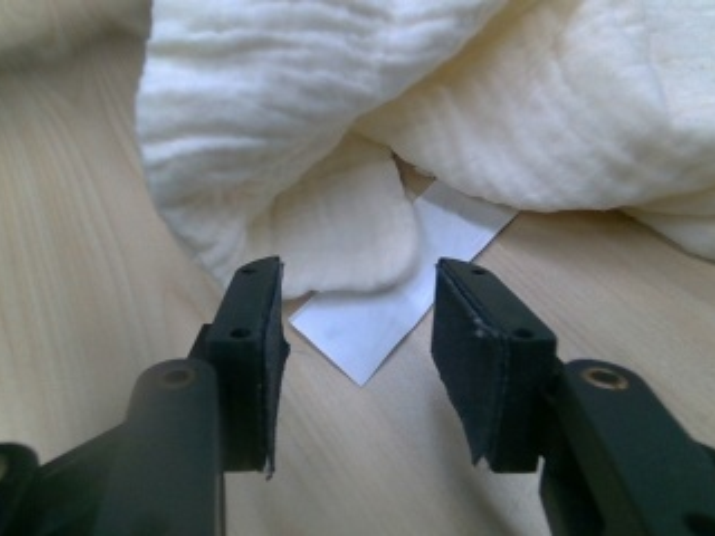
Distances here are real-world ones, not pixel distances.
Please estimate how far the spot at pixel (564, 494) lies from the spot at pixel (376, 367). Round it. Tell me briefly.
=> That's roughly 7 centimetres.
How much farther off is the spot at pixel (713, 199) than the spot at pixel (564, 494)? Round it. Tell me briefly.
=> Something like 8 centimetres.
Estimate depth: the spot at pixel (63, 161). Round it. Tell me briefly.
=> Close to 21 centimetres.
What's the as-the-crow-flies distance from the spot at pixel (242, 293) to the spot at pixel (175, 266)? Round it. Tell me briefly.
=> It's about 9 centimetres.
